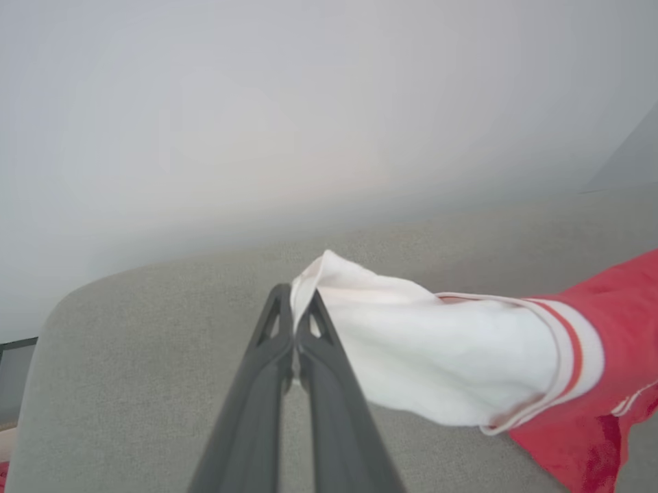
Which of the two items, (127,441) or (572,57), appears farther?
(572,57)

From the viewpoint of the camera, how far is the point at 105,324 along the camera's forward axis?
37.6 centimetres

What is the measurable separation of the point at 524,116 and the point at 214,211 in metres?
0.490

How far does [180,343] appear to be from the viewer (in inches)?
14.41

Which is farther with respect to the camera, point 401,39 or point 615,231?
point 615,231

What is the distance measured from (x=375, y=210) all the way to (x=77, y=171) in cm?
46.3

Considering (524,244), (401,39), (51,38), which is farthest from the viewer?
(524,244)

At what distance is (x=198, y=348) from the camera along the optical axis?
363 mm

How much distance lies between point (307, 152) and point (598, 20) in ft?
1.270

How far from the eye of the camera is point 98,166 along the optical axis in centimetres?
41.6

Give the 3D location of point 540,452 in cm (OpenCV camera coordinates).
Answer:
(19.1, 18.7, 31.5)

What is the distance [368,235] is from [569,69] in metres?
0.345

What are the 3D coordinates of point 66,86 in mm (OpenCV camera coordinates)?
(-280, -172, 327)

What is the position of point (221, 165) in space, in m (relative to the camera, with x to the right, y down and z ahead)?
(-0.149, -0.114, 0.459)

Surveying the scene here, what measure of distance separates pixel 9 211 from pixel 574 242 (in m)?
0.796

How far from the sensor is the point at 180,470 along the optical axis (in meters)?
0.296

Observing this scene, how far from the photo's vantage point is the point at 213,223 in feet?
1.798

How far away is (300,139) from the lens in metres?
0.453

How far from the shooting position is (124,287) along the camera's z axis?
1.332ft

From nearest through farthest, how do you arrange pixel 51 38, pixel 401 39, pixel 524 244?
pixel 51 38 → pixel 401 39 → pixel 524 244

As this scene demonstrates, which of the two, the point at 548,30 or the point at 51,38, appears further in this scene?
the point at 548,30

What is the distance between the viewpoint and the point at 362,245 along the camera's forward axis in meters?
0.459

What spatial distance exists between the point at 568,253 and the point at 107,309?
59.3 centimetres
